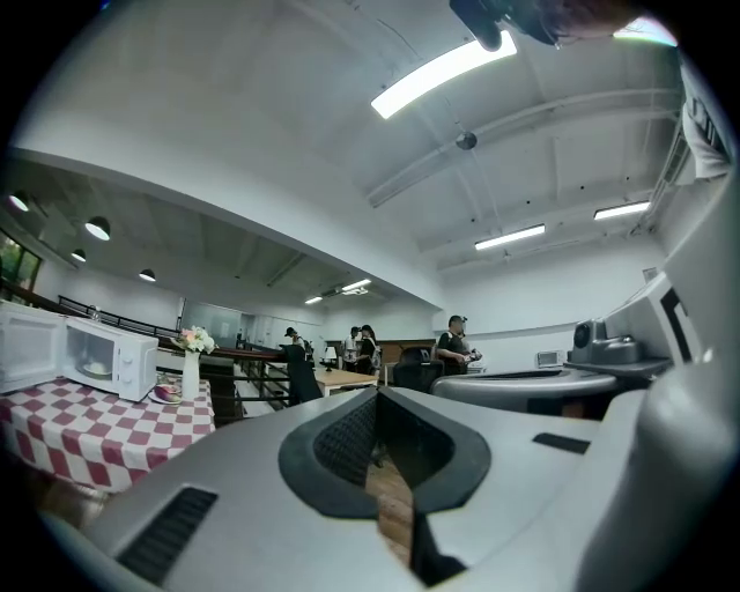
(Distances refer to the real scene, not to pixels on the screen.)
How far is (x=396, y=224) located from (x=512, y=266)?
2.719m

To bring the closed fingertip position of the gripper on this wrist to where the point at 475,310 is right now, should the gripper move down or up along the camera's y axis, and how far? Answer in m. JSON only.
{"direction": "down", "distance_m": 0.194}

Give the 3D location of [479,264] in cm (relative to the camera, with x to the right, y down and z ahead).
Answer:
(249.1, -82.2, 364.7)

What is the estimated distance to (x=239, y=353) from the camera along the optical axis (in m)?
1.017

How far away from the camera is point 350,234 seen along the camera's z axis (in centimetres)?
226.0

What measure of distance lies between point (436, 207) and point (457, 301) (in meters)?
2.236

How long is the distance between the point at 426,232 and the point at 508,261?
6.393 feet

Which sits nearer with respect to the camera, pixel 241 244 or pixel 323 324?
pixel 241 244

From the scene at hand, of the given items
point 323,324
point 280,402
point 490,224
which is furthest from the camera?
point 323,324

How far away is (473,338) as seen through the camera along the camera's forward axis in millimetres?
3547

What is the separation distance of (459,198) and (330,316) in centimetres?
476.3

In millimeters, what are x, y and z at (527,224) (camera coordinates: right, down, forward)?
(2636, -1267, 2237)

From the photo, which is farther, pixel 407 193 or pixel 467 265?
pixel 467 265

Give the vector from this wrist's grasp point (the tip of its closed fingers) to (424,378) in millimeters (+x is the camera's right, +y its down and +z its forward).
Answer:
(427, 600, 1223)

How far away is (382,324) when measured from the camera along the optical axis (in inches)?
202.85

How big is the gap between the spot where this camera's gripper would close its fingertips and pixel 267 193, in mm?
2109

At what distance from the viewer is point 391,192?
2.348m

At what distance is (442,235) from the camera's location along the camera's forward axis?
334.0 centimetres

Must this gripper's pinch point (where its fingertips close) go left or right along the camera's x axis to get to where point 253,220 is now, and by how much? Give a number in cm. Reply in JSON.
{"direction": "left", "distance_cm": 111.0}

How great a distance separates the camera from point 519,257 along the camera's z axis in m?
3.090

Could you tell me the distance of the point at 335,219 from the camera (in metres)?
2.116

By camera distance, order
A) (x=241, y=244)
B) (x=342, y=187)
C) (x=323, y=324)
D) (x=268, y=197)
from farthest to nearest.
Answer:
(x=323, y=324)
(x=241, y=244)
(x=342, y=187)
(x=268, y=197)

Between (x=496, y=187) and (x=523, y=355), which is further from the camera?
(x=523, y=355)

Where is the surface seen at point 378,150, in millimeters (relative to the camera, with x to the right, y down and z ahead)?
(86, -1937, 1865)

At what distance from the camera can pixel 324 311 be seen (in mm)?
5623

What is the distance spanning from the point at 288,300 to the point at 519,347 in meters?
6.334

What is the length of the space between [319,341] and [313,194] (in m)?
4.452
